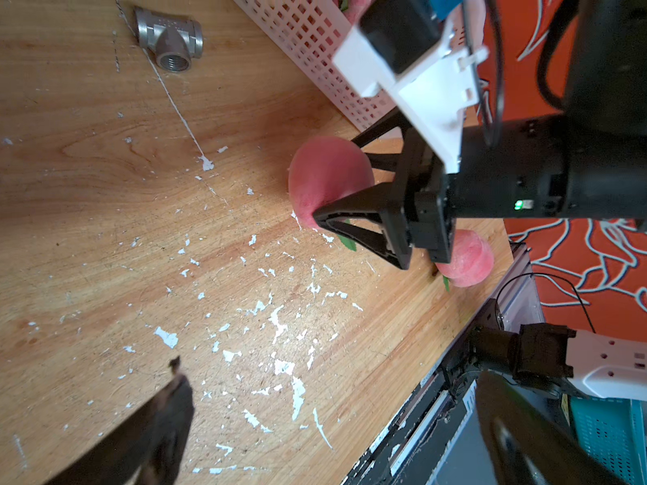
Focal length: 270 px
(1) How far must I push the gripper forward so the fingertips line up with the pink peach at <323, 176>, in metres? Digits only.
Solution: 0.159
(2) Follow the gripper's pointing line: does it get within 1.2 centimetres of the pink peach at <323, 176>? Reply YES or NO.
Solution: NO
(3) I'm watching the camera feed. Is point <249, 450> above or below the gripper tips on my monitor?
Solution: below
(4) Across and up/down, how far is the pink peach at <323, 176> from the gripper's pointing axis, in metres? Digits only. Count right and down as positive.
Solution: (-0.001, -0.026)
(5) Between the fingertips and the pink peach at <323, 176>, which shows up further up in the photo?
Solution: the pink peach at <323, 176>
